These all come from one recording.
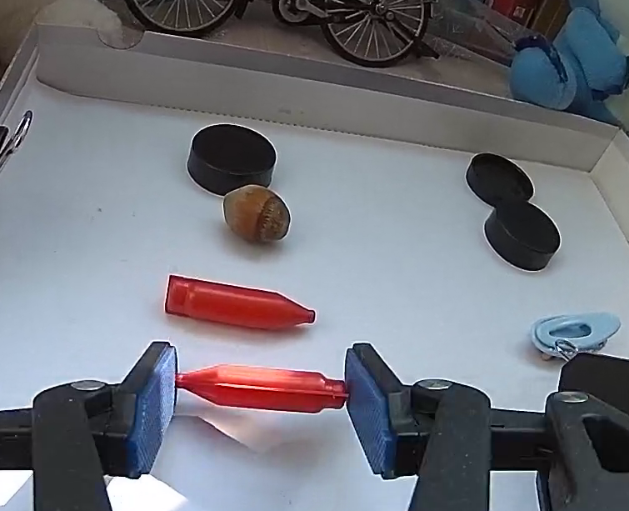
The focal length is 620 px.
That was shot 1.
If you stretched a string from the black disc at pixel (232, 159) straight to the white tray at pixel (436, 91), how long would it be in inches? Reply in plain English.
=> The distance of the black disc at pixel (232, 159) from the white tray at pixel (436, 91) is about 4.2 inches.
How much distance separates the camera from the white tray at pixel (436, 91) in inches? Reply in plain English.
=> Seen from the camera, the white tray at pixel (436, 91) lies at a depth of 10.9 inches.
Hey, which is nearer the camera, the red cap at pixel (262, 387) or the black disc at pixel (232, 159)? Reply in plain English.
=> The nearer to the camera, of the red cap at pixel (262, 387) and the black disc at pixel (232, 159), is the red cap.
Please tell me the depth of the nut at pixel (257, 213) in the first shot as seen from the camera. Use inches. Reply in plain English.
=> In camera coordinates, the nut at pixel (257, 213) in the first shot has a depth of 8.2 inches.
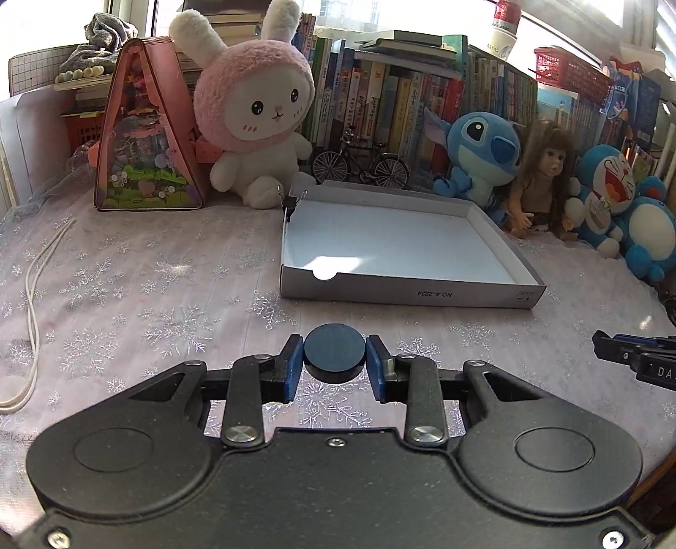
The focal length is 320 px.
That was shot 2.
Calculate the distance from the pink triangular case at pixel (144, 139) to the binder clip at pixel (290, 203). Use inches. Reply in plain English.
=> The binder clip at pixel (290, 203) lies at a distance from the pink triangular case at pixel (144, 139) of about 8.9 inches.
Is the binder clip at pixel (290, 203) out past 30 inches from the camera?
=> no
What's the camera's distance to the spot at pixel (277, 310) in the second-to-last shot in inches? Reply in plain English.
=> The camera's distance to the spot at pixel (277, 310) in the second-to-last shot comes out to 7.5 inches.
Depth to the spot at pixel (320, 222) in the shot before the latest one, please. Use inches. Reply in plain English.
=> Seen from the camera, the spot at pixel (320, 222) in the shot before the latest one lies at a depth of 9.3 inches.
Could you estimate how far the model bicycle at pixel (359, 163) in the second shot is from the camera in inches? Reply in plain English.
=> Measured from the camera, the model bicycle at pixel (359, 163) in the second shot is 21.7 inches away.
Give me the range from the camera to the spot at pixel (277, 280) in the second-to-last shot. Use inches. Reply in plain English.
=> The scene depth at the spot at pixel (277, 280) in the second-to-last shot is 8.3 inches.
